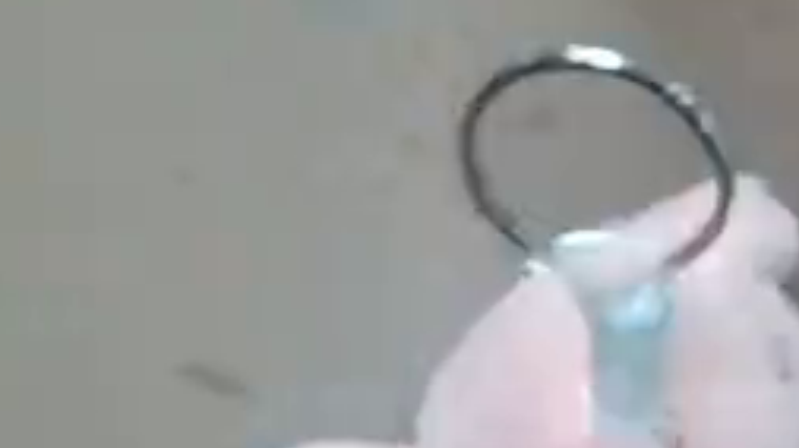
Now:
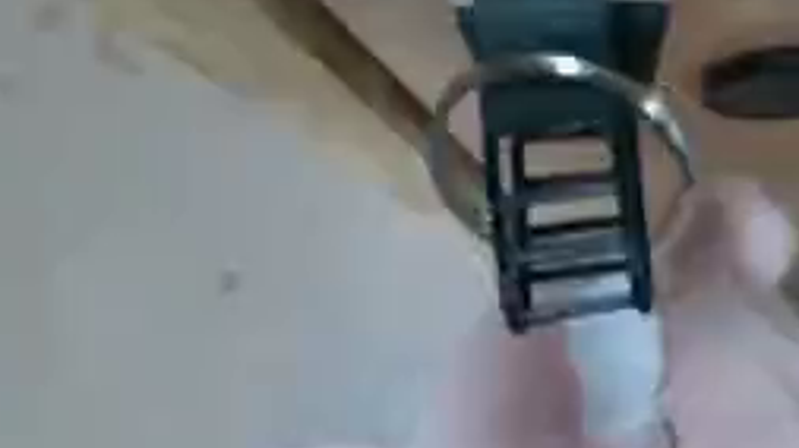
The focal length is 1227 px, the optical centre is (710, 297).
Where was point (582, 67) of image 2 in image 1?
moved
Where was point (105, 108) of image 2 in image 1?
out of view
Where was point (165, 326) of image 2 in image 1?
out of view
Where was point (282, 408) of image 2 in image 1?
out of view
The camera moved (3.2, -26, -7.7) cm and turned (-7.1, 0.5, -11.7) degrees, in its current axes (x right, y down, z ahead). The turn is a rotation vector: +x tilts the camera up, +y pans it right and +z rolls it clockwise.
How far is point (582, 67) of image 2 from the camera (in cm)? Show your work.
In image 1: it moved, so can't triangulate
Depth: about 11.2 cm
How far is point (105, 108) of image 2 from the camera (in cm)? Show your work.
In image 1: out of view, so can't triangulate
Depth: about 40.4 cm
